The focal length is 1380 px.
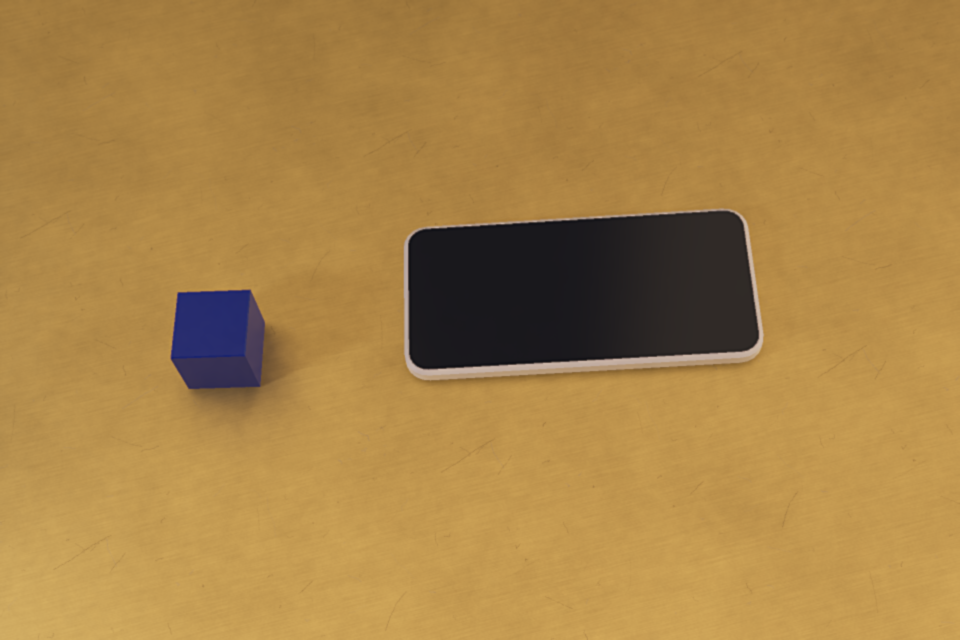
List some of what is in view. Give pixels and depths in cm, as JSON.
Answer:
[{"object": "phone", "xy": [580, 295], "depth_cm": 60.8}]

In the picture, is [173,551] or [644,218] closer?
[173,551]

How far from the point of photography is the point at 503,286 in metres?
0.61

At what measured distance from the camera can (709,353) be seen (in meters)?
0.59

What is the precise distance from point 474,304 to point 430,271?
2.6 centimetres

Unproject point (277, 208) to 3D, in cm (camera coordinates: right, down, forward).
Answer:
(-9.5, -5.2, 64.9)

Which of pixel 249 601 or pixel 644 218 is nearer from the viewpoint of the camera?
pixel 249 601

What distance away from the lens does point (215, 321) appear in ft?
1.93

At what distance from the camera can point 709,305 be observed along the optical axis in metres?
0.60

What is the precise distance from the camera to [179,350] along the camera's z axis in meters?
0.58

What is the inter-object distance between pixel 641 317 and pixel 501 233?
7.5 cm

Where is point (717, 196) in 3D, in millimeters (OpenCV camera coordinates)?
(109, -57, 637)

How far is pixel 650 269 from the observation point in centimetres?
61.2

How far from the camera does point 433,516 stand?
1.885 feet

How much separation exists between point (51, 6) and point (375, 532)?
1.110ft

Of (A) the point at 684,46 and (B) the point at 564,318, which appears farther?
(A) the point at 684,46

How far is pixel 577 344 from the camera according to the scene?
0.60 m

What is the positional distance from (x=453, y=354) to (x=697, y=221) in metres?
0.13
